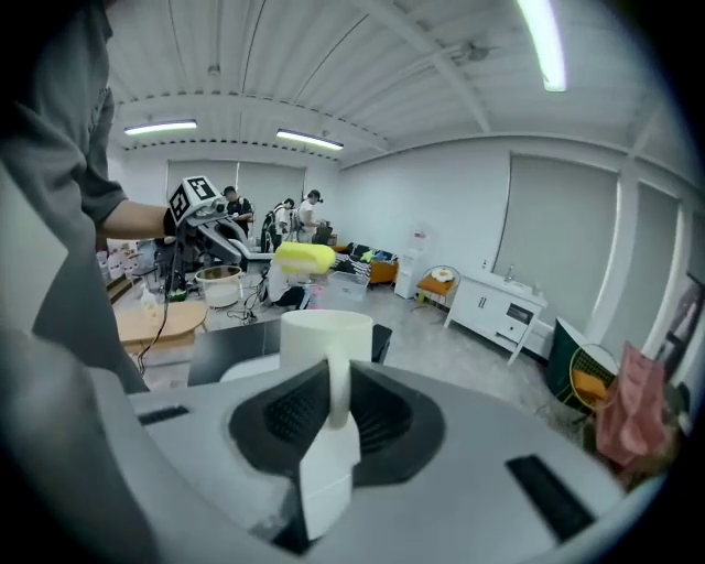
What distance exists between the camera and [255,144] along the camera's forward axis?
113.79 inches

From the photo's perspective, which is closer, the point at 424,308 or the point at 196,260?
the point at 424,308

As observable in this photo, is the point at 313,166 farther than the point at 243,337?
Yes

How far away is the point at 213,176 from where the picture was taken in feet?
9.38

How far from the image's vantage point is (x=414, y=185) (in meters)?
2.58

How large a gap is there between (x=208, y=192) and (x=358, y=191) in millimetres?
4124

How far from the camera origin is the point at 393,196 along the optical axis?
9.813 feet

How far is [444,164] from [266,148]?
3777 mm

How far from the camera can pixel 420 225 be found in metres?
2.63

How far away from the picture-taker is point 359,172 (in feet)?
11.99

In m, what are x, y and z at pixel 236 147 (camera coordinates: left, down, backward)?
(2.414, -3.021, -2.700)

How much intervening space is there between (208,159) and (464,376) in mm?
5675

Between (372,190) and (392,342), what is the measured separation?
3.19m

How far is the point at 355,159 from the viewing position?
11.561 feet

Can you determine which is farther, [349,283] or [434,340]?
[349,283]

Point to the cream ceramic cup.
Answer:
[326,335]

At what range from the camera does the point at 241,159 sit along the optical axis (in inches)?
115.27

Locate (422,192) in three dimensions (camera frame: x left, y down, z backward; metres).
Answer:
(-1.343, -1.538, -2.489)
